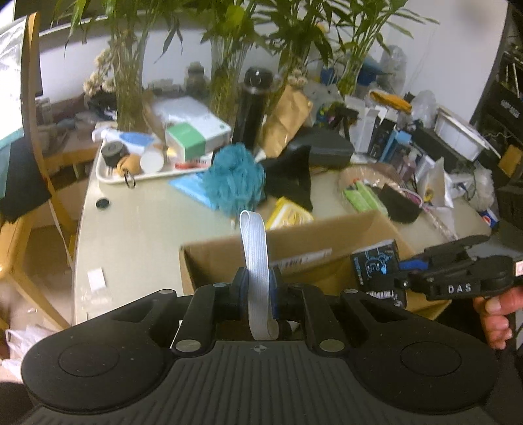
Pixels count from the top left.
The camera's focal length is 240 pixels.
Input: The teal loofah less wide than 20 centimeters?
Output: Yes
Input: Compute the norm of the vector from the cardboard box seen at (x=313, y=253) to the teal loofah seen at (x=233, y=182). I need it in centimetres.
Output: ~19.6 centimeters
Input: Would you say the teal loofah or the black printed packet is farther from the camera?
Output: The teal loofah
